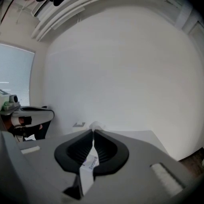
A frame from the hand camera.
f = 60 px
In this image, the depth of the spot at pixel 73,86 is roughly 0.652 m.
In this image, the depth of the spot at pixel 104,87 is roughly 0.552 m.
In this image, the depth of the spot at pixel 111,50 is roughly 0.489 m.
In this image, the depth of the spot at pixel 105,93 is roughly 0.555 m.
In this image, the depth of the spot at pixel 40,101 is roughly 0.858 m.
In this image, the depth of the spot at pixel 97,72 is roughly 0.557 m.
